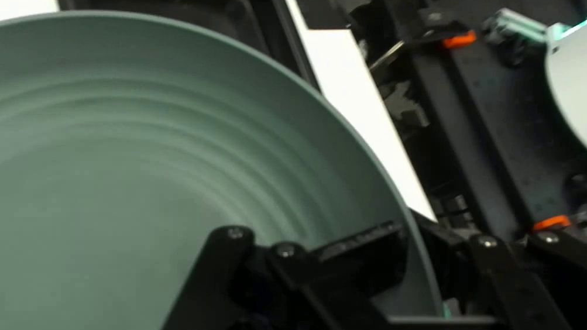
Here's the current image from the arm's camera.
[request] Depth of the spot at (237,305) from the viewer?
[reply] 9.8 cm
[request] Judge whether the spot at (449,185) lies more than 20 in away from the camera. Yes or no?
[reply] No
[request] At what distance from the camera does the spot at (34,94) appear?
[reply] 14.9 cm
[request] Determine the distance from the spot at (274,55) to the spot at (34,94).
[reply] 18.9 cm
